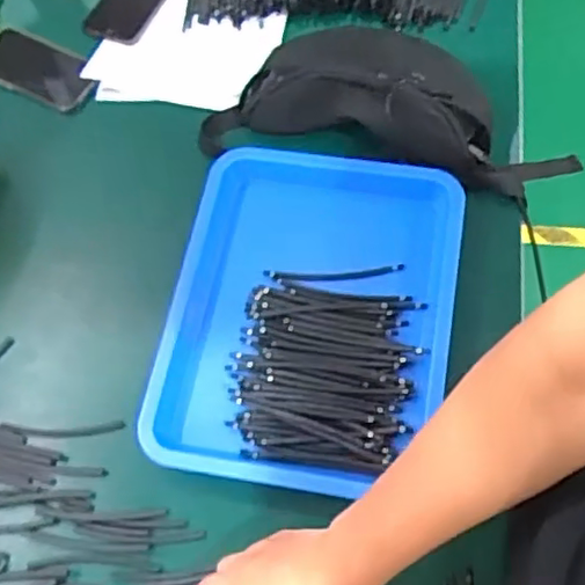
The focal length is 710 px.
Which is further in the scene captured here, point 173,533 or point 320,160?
point 320,160

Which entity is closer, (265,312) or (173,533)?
(173,533)

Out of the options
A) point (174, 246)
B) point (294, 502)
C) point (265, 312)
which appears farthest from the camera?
point (174, 246)

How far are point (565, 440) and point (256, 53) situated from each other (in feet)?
2.049

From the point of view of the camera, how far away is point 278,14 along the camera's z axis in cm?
84.4

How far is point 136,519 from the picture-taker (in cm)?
63.7

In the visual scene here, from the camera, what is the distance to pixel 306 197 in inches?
29.83

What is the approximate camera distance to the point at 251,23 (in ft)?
2.772

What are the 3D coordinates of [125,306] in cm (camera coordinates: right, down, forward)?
(-17.1, 1.4, 73.7)

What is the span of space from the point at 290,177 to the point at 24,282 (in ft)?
0.966

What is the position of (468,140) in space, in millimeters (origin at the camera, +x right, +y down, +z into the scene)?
(182, -157, 716)

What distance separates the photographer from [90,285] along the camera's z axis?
74.4 centimetres

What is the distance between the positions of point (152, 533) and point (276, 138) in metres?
0.410

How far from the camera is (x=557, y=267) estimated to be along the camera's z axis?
1479 mm

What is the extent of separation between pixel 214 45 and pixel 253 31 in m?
0.049

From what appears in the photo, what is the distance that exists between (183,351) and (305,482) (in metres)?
0.181

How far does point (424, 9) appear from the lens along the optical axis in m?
0.828

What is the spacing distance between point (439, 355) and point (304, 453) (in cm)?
15.2

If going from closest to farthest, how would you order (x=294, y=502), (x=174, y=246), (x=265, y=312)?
(x=294, y=502)
(x=265, y=312)
(x=174, y=246)

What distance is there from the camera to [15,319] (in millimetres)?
729

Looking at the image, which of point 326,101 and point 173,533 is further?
point 326,101

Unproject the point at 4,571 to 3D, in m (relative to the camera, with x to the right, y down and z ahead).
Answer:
(-0.249, 0.241, 0.634)

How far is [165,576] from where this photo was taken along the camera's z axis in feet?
2.017
